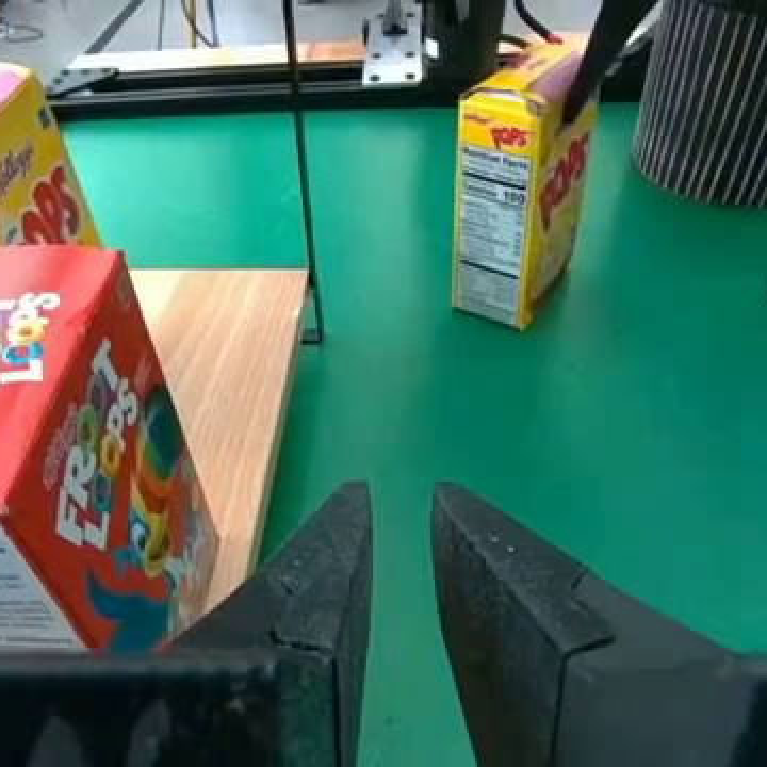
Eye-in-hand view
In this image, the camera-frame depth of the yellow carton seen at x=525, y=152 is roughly 307 millimeters.
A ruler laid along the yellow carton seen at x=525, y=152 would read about 135 millimeters.
